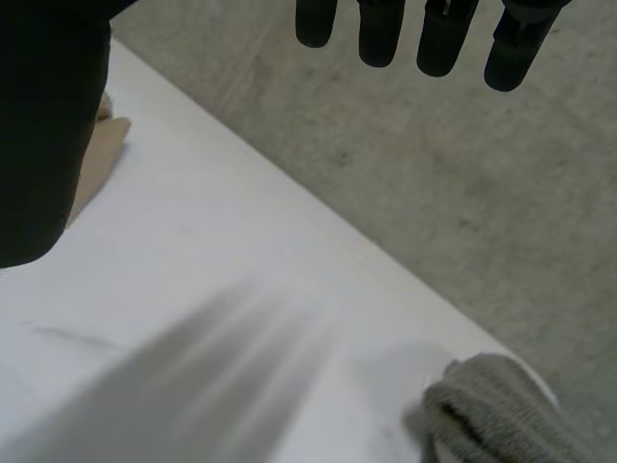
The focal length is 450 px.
Between the surface at [346, 197] and the surface at [282, 385], the greater distance from the camera belongs to the surface at [346, 197].
The distance between the lens and the surface at [323, 184] is 0.704 m.
The camera's distance to the surface at [310, 420] comes out to 0.288 m.
The surface at [174, 301] appears at a camera distance of 0.302 m.
The 3D distance between the surface at [346, 197] and the surface at [282, 385] comes to 0.436 m.
The surface at [49, 436] and the surface at [274, 290] sit about 0.226 m from each other.
From the viewpoint of this photo, the surface at [49, 436] is 0.184 m away.
The surface at [274, 290] has a depth from the camera of 0.393 m.
